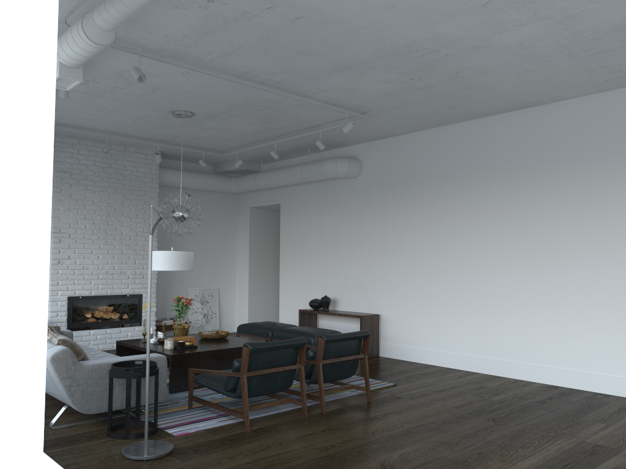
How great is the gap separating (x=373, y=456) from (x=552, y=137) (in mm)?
4315

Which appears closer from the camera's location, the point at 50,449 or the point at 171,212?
the point at 50,449

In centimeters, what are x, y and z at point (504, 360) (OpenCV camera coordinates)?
(231, 153, 655)

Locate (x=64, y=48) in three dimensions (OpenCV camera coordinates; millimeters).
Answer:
(-1686, -1263, 3678)

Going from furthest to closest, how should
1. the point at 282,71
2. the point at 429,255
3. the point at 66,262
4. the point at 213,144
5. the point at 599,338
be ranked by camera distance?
the point at 213,144, the point at 66,262, the point at 429,255, the point at 599,338, the point at 282,71

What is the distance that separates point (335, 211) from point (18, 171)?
22.4ft

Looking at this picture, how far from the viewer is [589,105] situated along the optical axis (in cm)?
596

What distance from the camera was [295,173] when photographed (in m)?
8.88

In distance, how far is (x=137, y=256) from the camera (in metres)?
8.73

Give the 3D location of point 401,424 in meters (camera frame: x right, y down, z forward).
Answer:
(0.75, 1.60, 4.57)

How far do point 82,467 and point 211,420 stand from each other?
123 cm

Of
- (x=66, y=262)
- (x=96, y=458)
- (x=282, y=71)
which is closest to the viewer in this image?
(x=96, y=458)

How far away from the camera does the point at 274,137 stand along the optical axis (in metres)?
8.07

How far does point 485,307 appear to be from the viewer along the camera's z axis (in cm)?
676

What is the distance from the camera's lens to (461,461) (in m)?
3.71

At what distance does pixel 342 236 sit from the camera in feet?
28.3

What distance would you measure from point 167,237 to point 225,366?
4355 millimetres

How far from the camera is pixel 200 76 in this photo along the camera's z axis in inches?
215

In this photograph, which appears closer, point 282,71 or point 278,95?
point 282,71

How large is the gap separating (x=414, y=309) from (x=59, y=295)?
513 centimetres

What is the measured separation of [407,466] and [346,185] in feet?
18.2

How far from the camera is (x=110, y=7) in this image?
10.5ft

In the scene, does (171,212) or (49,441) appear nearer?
(49,441)
